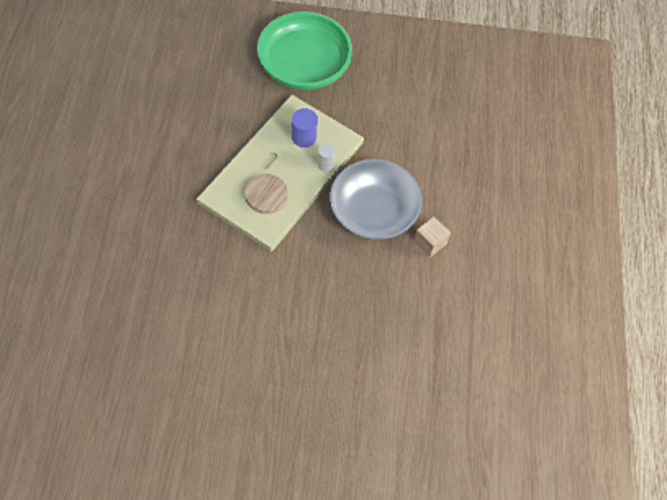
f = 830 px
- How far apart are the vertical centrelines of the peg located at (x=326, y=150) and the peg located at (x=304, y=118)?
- 5.1 cm
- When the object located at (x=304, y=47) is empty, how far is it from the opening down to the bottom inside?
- 2.0 cm
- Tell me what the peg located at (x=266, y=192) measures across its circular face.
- 5.3 cm
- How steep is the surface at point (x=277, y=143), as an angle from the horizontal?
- 0 deg
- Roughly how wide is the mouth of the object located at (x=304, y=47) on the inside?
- 12.0 cm
